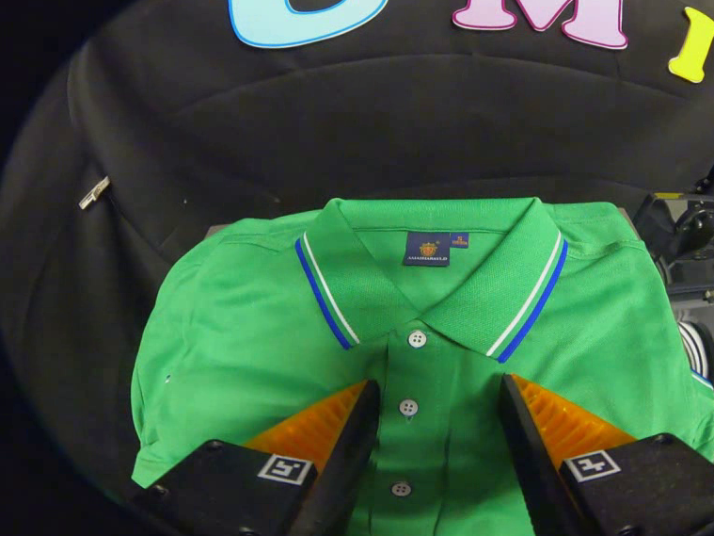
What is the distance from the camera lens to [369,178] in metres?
0.70

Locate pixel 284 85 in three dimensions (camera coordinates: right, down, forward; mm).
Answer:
(-172, -400, 494)

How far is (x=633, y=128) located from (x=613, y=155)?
10.9 centimetres

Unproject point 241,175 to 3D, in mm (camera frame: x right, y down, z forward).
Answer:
(-301, -253, 700)

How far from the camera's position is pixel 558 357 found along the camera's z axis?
0.12m

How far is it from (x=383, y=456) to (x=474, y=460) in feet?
0.14

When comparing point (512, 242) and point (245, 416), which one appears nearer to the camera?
point (245, 416)

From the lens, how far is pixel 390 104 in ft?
1.75

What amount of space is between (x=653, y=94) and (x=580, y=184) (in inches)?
14.57

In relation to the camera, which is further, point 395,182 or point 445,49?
point 395,182

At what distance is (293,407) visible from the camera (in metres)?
0.15

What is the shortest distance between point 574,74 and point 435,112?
0.32 metres

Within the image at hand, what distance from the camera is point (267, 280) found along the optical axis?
20.3 cm

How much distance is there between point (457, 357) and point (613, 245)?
0.13m

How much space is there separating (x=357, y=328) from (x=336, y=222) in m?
0.08

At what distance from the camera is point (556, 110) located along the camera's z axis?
47.4 cm

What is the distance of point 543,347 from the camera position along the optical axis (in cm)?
12.9

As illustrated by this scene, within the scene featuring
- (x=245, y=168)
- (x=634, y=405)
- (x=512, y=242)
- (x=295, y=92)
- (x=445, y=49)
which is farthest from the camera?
(x=245, y=168)

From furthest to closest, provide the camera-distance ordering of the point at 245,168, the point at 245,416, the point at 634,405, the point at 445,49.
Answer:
the point at 245,168 → the point at 445,49 → the point at 245,416 → the point at 634,405

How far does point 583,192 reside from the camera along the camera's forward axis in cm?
64.9

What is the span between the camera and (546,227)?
166 millimetres

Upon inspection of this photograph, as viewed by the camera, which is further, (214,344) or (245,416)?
(214,344)

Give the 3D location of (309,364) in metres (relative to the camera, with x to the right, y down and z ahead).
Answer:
(-0.028, 0.060, 0.162)
